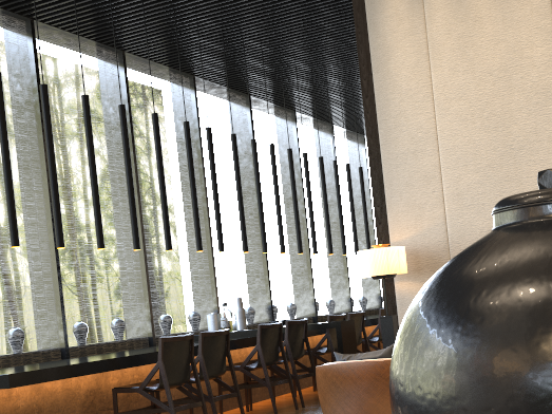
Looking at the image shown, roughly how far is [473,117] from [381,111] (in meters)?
0.75

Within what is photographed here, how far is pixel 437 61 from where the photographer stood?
295 inches

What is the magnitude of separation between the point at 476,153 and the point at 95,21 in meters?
4.18

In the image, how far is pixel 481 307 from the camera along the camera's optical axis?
0.70 metres

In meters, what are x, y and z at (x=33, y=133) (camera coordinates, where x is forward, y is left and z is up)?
(9.10, 2.33, 0.69)

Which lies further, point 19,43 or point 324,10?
point 324,10

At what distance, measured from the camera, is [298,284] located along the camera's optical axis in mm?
14360

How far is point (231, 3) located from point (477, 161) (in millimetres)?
3270

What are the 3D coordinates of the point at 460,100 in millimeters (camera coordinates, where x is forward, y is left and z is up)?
(7393, -1432, 812)

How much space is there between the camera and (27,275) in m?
27.8

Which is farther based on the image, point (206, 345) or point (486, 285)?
point (206, 345)

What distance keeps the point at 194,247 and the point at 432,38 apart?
5.10 m

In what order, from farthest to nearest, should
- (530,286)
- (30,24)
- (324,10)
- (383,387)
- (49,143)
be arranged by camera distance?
(324,10), (30,24), (49,143), (383,387), (530,286)

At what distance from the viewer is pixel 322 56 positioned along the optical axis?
11606mm

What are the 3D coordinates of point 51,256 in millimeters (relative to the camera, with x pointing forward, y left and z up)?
(8944, 2151, -471)

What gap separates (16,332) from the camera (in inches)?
329

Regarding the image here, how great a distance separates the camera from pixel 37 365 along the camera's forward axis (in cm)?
700

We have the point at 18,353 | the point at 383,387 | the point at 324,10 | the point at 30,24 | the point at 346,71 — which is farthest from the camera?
the point at 346,71

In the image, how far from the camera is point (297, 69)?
39.7 ft

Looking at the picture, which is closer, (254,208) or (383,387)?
(383,387)

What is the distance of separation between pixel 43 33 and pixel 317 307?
664 centimetres

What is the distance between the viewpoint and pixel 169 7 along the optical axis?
9292 millimetres

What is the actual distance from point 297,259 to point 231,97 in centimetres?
269
